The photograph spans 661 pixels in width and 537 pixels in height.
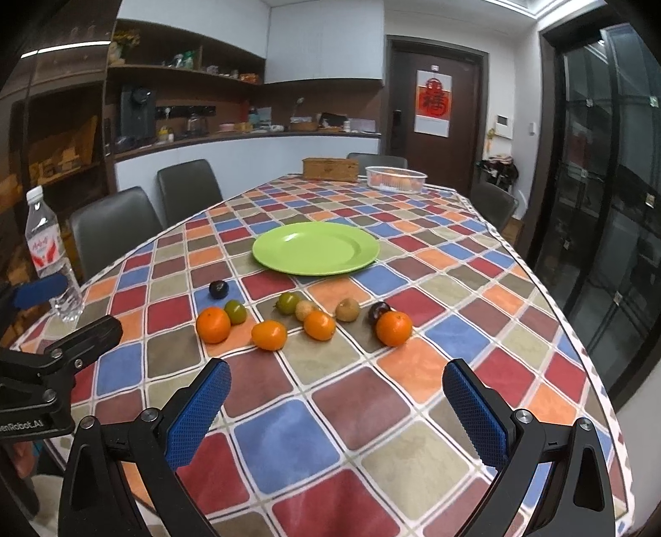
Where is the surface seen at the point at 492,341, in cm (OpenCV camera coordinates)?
(19.9, 8.7, 26.6)

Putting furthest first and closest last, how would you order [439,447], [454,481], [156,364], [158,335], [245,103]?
[245,103], [158,335], [156,364], [439,447], [454,481]

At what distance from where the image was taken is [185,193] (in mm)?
1084

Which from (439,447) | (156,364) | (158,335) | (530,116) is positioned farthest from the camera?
(530,116)

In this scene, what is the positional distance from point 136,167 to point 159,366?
1.060 m

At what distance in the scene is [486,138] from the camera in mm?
1842

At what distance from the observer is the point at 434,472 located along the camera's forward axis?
0.140 metres

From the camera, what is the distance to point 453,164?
2.203 meters

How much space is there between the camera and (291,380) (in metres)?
0.223

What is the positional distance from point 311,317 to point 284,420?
113 millimetres

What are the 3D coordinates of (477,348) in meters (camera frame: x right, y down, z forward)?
(0.172, 0.091, 0.258)

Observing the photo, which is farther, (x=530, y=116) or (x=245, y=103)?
(x=245, y=103)

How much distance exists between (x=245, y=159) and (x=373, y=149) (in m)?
1.012

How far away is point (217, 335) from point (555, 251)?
6.624ft

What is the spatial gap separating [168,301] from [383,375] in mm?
305

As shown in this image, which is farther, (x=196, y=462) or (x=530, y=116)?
(x=530, y=116)

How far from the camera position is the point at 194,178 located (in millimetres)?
1139

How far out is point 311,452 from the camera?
0.524 ft

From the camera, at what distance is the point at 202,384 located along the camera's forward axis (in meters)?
0.082

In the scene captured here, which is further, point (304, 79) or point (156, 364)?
point (304, 79)

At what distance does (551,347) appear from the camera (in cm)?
24.5

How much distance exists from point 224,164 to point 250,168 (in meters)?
0.320

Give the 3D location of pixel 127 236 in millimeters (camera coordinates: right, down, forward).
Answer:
(-745, -130, 734)
